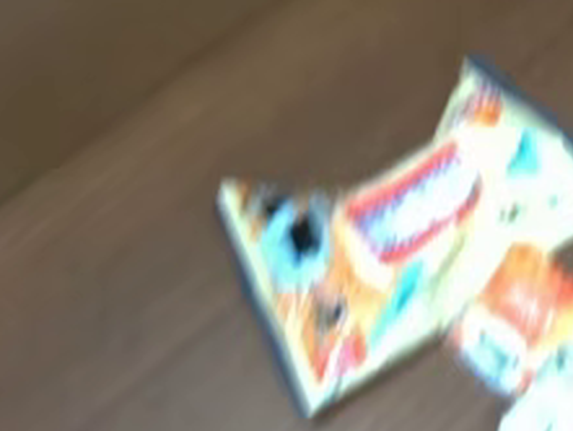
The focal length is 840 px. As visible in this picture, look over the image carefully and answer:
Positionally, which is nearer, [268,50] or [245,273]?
[245,273]

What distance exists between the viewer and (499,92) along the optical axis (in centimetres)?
50.8

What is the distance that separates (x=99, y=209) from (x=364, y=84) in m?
0.198

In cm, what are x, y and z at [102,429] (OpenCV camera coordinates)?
(-10.6, 12.6, 50.8)

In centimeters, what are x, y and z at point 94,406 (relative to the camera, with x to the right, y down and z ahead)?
(-11.2, 11.4, 51.6)

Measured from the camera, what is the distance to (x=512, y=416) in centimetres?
43.8

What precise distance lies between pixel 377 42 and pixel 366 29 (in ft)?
0.050

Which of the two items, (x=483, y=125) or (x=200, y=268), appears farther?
(x=200, y=268)

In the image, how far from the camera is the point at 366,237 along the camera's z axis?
0.471m

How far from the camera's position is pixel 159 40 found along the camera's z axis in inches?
23.74

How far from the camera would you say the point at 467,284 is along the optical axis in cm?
46.9

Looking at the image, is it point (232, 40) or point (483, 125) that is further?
point (232, 40)

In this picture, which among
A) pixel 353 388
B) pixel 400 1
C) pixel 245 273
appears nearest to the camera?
pixel 353 388

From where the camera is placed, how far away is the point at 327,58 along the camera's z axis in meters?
0.602

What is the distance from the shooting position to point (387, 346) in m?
0.466

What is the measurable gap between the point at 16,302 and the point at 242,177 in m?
0.164

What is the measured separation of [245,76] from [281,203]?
0.162m

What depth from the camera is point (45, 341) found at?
0.544 meters

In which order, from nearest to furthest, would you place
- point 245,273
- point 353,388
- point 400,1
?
point 353,388
point 245,273
point 400,1

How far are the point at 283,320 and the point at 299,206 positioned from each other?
0.210ft

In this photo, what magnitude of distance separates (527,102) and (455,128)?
8.5cm

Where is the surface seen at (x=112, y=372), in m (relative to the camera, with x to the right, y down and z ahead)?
(-0.103, 0.095, 0.524)

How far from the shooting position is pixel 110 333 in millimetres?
537
